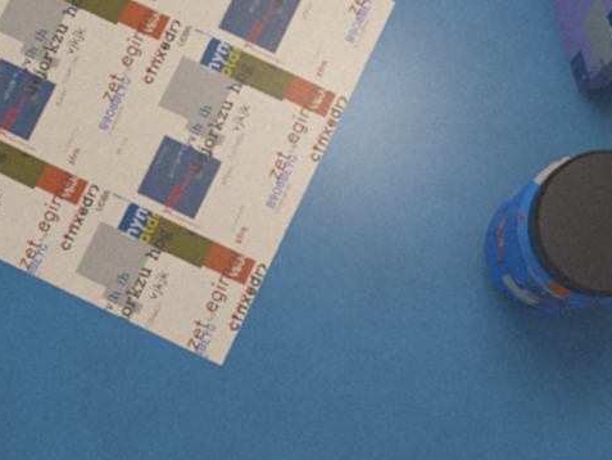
**Question:** How far does the jar near 584,233 lie from the point of view of this shot?
1: 151 cm
2: 35 cm
3: 57 cm
4: 93 cm
**Answer:** 2

**Question:** How far is the point at 391,0 away from the jar near 584,233?
1: 19 cm
2: 11 cm
**Answer:** 1

**Question:** how far the point at 578,70 from the point at 110,193
1: 14 cm
2: 25 cm
**Answer:** 2

**Question:** From this vantage point, how far off is the point at 110,193?
1: 33 cm
2: 69 cm
3: 100 cm
4: 47 cm
**Answer:** 4

**Question:** Please estimate how far the point at 125,167 lies from the point at 75,183.
1: 6 cm
2: 29 cm
3: 3 cm
4: 13 cm
**Answer:** 3

**Question:** Along the viewing direction, how far away is the point at 391,0?
1: 240 cm
2: 141 cm
3: 82 cm
4: 48 cm
**Answer:** 4

**Question:** Camera-to-point at 75,183 range?
1: 95 cm
2: 48 cm
**Answer:** 2

**Question:** What distance separates the point at 68,81 from the camera?
1: 48 cm
2: 71 cm
**Answer:** 1

